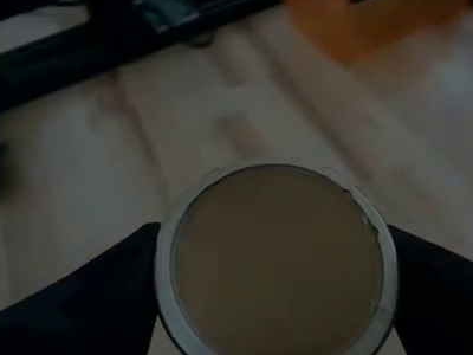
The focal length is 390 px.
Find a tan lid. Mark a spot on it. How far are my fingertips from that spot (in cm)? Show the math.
Where the fingertips would meet: at (277, 238), depth ~ 10.9 cm
Tan lid: at (272, 269), depth ~ 9.0 cm
Forward = object depth - fingertip depth = 9.0 - 10.9 = -1.9 cm
Right of the fingertips ~ -0.3 cm
Down from the fingertips ~ 0.4 cm
Straight-line distance = sqrt(forward**2 + right**2 + down**2) = sqrt((-1.9)**2 + (-0.3)**2 + 0.4**2) = 2.0 cm
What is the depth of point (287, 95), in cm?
37.2
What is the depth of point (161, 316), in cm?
8.5
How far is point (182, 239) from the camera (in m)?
0.093
